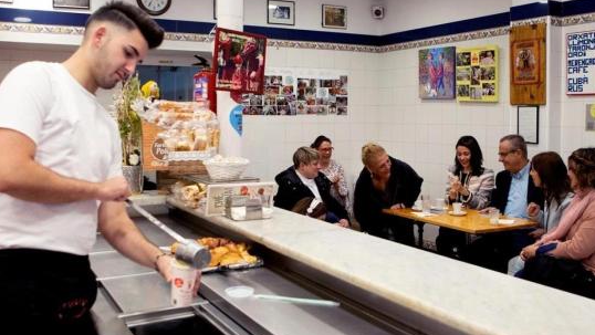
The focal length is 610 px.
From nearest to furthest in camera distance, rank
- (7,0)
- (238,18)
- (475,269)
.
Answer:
1. (475,269)
2. (238,18)
3. (7,0)

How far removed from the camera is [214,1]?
22.5 feet

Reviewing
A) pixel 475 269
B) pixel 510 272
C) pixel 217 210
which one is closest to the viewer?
pixel 475 269

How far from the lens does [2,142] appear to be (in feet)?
4.90

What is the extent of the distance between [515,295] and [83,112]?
1.30m

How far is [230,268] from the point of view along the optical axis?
9.13 feet

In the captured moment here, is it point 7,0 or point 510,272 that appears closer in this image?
point 510,272

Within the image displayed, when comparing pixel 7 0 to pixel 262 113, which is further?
pixel 262 113

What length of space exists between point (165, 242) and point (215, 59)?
1076 mm

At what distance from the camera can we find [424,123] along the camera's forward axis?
7.26 meters

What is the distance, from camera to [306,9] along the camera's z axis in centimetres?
736

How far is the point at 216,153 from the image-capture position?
3.65m

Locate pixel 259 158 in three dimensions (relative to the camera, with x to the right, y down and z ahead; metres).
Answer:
(-0.45, -0.10, 7.21)

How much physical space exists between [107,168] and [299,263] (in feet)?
3.68

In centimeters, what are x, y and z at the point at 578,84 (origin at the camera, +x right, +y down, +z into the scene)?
(250, -74, 543)

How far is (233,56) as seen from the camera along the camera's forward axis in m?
3.57

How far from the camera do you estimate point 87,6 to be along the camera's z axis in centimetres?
627

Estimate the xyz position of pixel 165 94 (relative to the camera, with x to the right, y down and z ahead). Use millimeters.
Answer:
(-1558, -861, 7227)

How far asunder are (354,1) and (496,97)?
2.36 metres

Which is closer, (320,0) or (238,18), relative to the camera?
(238,18)

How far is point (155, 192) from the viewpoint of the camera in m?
3.97

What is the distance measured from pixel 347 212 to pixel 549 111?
2164 millimetres

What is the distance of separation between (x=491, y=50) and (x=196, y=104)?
3.75 m
